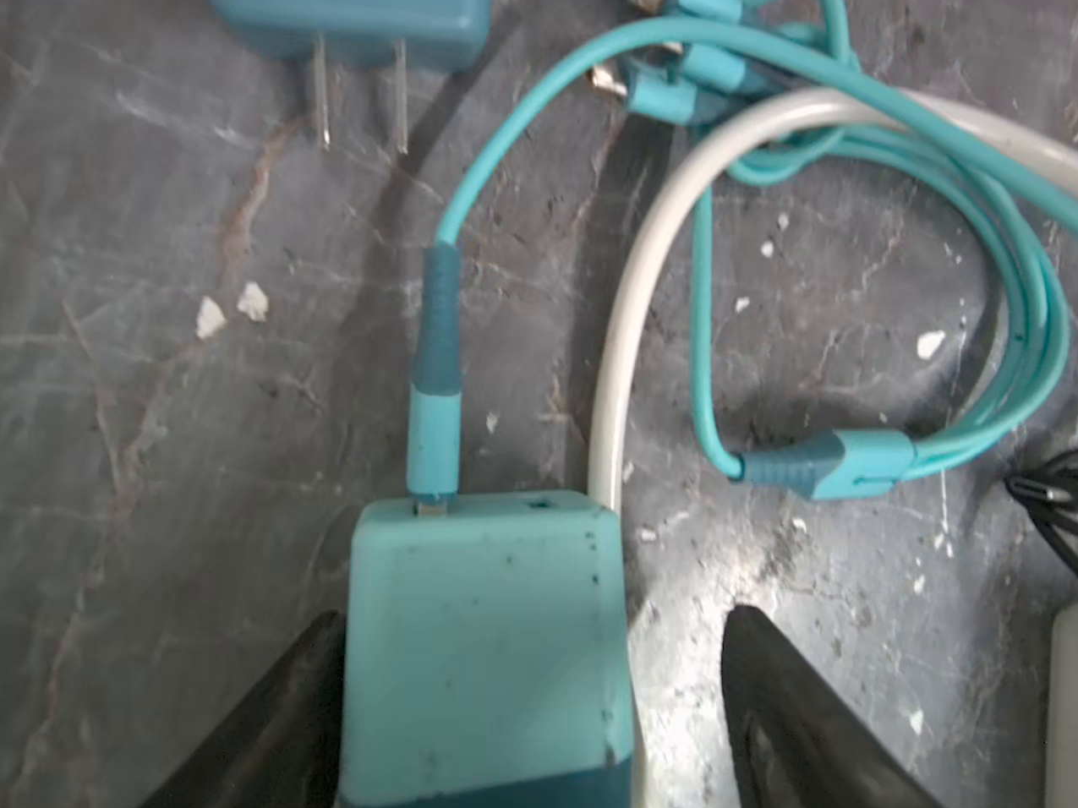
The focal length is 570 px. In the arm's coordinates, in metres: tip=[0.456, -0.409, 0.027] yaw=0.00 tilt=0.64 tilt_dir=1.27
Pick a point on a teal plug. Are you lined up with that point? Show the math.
Teal plug: pixel (484, 634)
Going straight down, the gripper lands at: (536, 650)
Gap right in the image ≈ -0.012 m
Gap up in the image ≈ 0.009 m
Image right, in the arm's axes = (cos(yaw), sin(yaw)) = (cos(0.00), sin(0.00)) = (1.000, 0.000)
Image up, in the arm's axes = (-sin(yaw), cos(yaw)) = (0.000, 1.000)
Move = gap right · image right + gap up · image up = -0.012 · (1.000, 0.000) + 0.009 · (0.000, 1.000) = (-0.012, 0.009) m
Goal = tip + move = (0.456, -0.409) + (-0.012, 0.009) = (0.444, -0.400) m
Distance to move = √((-0.012)² + 0.009²) = 0.015 m
Lined up (within 0.02 m)? 0.015 < 0.02, so yes
